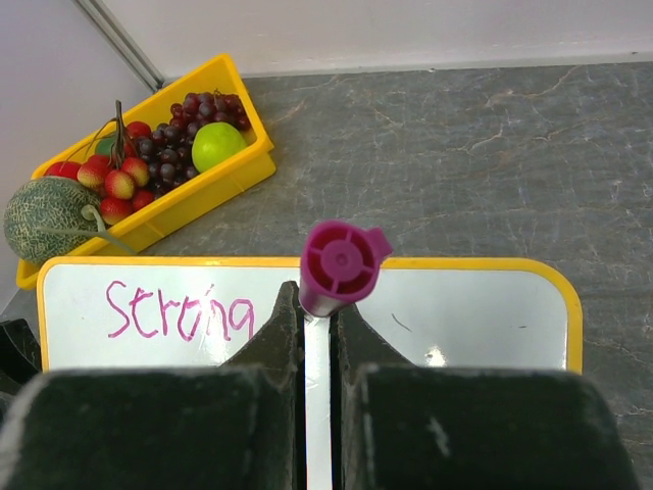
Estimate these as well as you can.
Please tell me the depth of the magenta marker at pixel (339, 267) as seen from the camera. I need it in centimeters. 7
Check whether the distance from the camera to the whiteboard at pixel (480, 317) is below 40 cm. yes
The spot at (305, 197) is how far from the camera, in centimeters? 49
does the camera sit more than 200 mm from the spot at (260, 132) yes
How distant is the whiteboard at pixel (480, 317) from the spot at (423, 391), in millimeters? 169
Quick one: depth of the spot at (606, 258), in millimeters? 333
